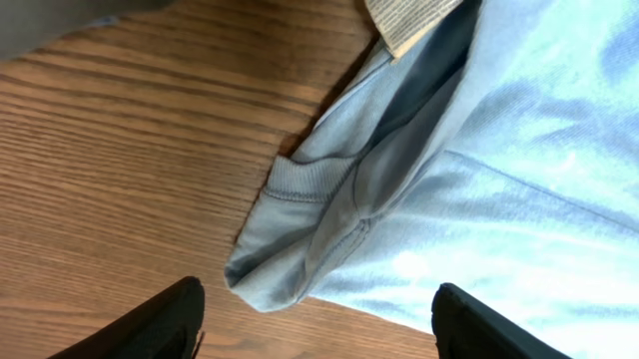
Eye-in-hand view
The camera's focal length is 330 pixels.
Query: Depth comparison between the spot at pixel 24,263 and the spot at pixel 515,92: which is farther?
Result: The spot at pixel 24,263.
Query: The spot at pixel 215,88 to the spot at pixel 486,178, how far in millimeters?
Result: Approx. 119 millimeters.
Query: Tell which is farther away: the spot at pixel 215,88 or the spot at pixel 412,243.
Result: The spot at pixel 412,243.
Query: What distance separates the spot at pixel 486,178 from the camera in millimeters?
Result: Approx. 137 millimeters.
Query: how far away is the spot at pixel 135,133 from the camera in this shot
Measure in millimeters.
Result: Approx. 141 millimeters.
